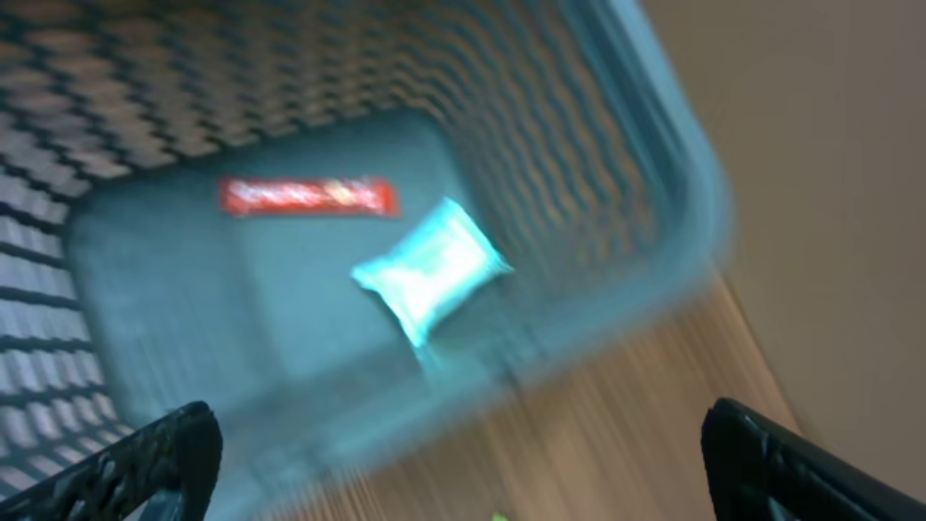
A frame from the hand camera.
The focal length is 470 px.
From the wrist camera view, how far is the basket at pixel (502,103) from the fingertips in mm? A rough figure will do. Around 362 millimetres.
